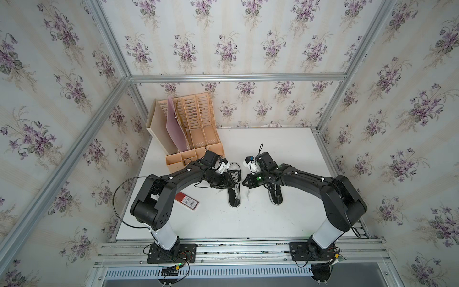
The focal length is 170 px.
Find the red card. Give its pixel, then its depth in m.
(183, 198), 0.889 m
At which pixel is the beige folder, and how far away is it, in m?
(156, 124), 0.877 m
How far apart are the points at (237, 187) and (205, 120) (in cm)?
53.1
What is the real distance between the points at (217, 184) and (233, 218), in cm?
19.8
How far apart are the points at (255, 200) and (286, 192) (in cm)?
17.0
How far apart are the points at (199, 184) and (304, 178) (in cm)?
42.8
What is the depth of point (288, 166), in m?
0.67
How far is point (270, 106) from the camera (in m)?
1.15
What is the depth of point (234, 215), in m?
0.86
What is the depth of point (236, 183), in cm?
90.2
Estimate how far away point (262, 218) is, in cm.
84.1
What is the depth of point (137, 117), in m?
1.08
